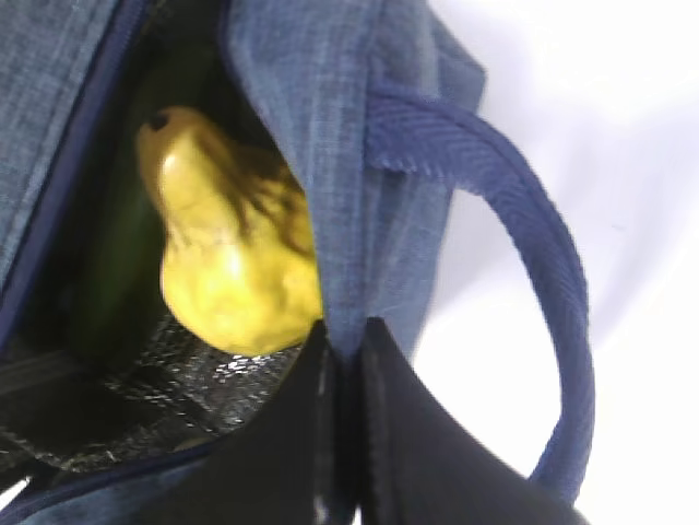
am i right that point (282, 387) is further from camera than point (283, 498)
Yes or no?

yes

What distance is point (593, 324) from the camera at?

approximately 248 millimetres

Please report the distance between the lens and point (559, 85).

approximately 265 millimetres

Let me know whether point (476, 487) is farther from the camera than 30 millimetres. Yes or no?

yes

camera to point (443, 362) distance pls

approximately 267 millimetres

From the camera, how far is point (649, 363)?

approximately 239 millimetres

